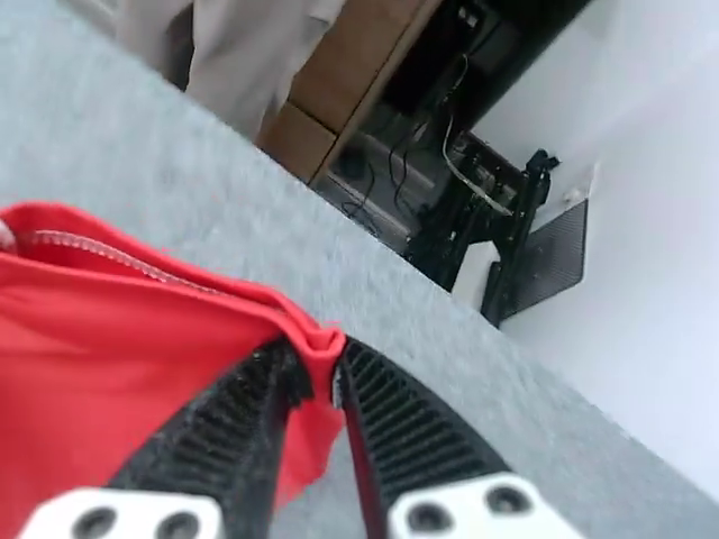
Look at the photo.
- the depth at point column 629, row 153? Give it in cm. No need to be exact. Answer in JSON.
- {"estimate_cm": 116}
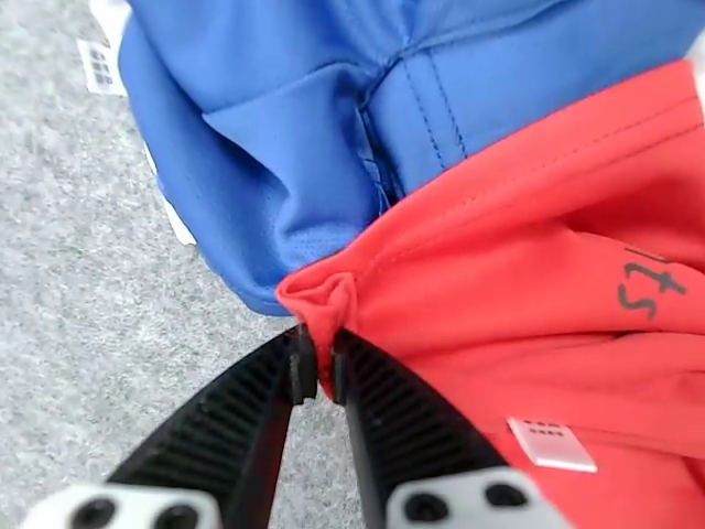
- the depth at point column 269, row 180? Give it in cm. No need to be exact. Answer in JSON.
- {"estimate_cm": 13}
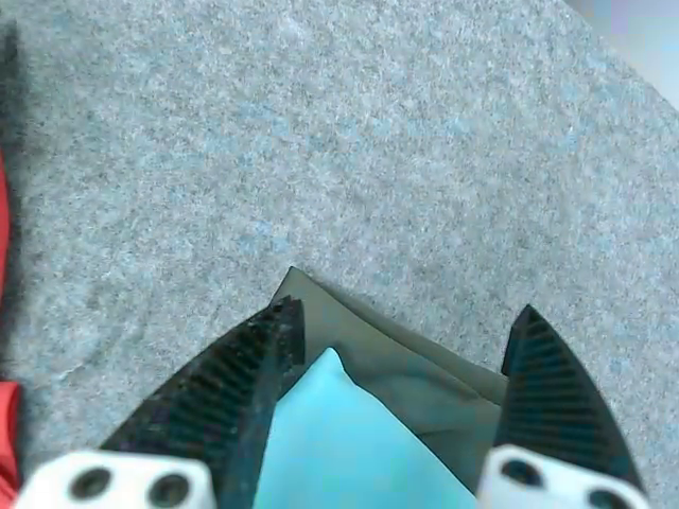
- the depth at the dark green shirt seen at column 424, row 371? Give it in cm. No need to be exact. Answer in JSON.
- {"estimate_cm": 24}
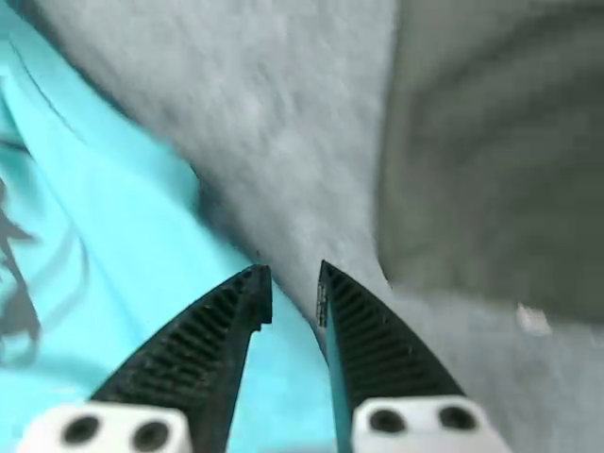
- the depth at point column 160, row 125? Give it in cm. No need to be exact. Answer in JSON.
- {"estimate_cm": 22}
